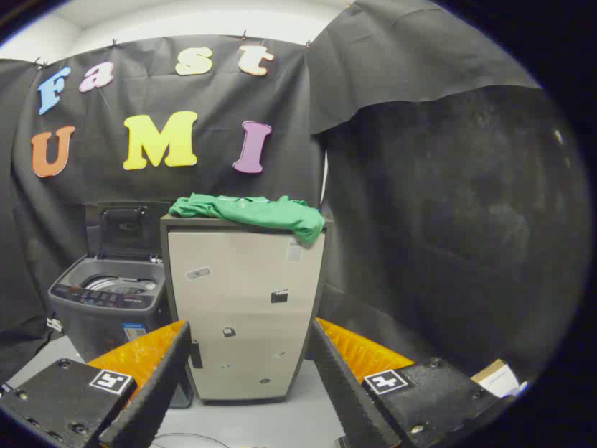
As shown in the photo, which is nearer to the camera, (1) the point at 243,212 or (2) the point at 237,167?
(1) the point at 243,212

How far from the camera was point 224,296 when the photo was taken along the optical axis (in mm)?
517

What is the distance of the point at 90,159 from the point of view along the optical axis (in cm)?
73.0

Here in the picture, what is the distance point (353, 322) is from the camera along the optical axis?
0.993 meters

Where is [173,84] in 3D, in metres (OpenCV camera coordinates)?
(-0.561, -0.811, 0.806)

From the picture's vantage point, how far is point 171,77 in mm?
791

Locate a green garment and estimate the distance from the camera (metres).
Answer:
[255,213], 0.496 metres

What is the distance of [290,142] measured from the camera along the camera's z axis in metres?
1.105

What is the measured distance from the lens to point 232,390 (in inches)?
25.64

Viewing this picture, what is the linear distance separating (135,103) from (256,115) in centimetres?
61.7

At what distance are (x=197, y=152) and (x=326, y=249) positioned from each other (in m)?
0.796

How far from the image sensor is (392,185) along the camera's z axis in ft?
2.406

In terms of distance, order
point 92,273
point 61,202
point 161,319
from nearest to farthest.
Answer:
point 161,319, point 92,273, point 61,202

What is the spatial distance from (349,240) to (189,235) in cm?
74.0

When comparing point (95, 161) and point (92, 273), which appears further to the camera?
point (95, 161)

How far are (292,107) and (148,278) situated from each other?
3.728 ft

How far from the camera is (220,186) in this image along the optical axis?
1037mm

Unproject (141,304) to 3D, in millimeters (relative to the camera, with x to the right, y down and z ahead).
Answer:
(-381, 230, 444)

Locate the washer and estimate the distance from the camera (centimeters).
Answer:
(109, 303), 40.8 centimeters

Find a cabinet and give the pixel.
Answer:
(246,310)
